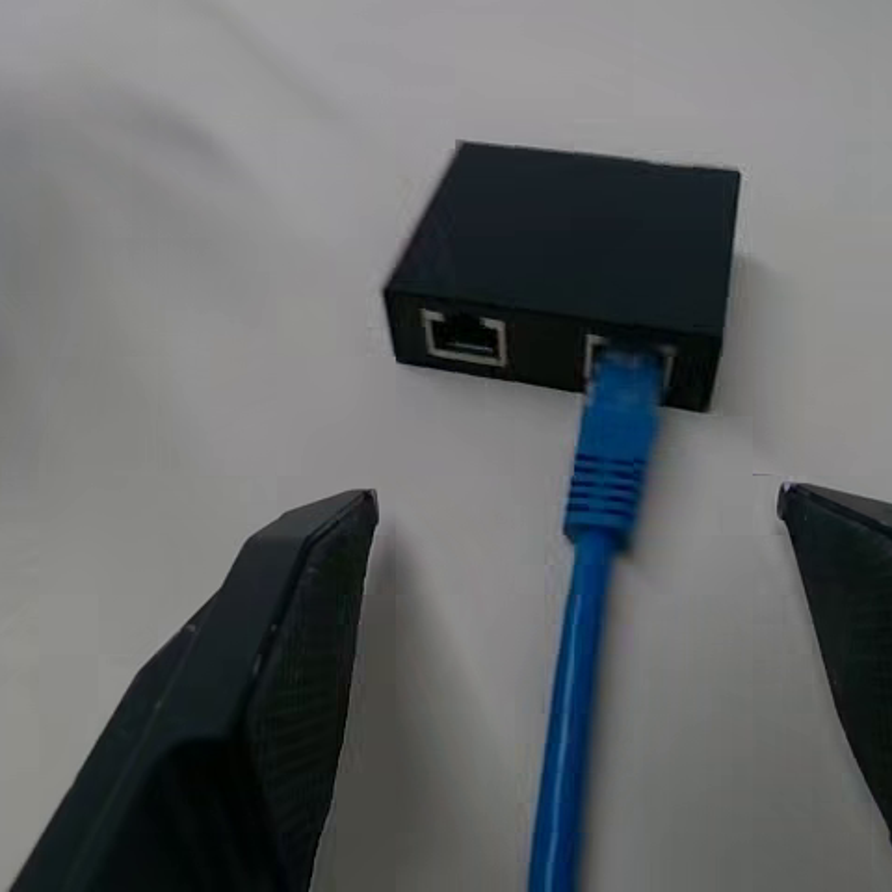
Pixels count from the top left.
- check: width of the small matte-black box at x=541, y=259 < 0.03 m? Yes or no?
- no
